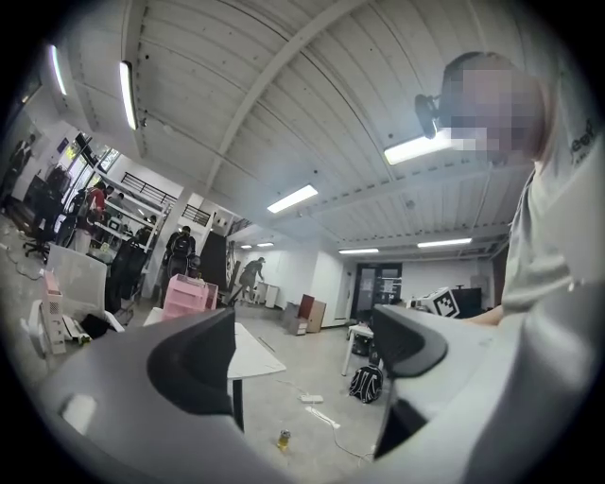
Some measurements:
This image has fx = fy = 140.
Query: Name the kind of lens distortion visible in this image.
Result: Fisheye distortion
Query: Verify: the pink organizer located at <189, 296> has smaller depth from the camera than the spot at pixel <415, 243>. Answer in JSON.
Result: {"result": true}
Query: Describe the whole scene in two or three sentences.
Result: A wide, round fisheye view shows a large indoor workspace with a sloped, beamed ceiling and long strip lights. Two gripper jaws with dark pads frame the bottom, with tables, chairs and a backpack on the floor beyond them. A person with a blurred-out face is close by on the right, and other people stand farther back.
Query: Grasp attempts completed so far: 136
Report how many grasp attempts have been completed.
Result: 136 grasp attempts
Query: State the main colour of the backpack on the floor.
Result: Black
